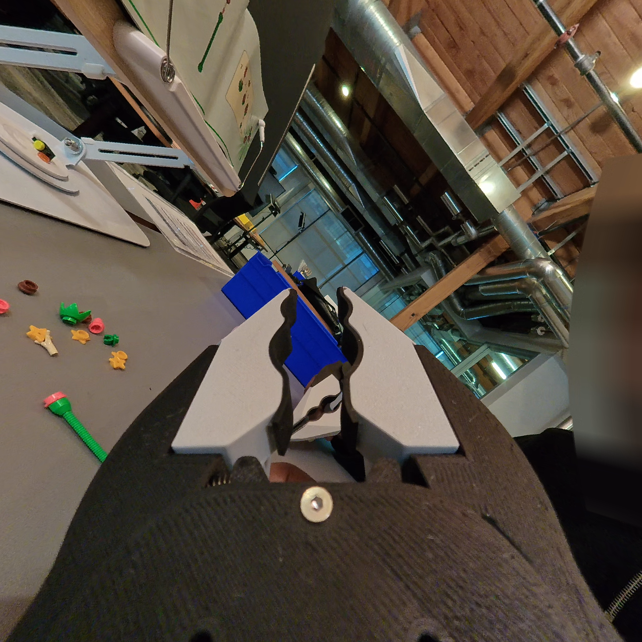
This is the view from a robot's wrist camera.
The blue bin at <256, 284> and the surface at <537, 84> sit about 335 cm from each other.
Measured point to point, the surface at <464, 159> and the stem at <74, 427> are 310 cm apart.
The blue bin at <256, 284> lies at roughly 50 cm from the camera.
The stem at <74, 427> lies at roughly 12 cm from the camera.
In this image, the depth of the surface at <144, 118> is roughly 166 cm.
The estimated depth of the surface at <537, 84> from the camera is 233 cm.
The depth of the surface at <464, 159> is 243 cm.
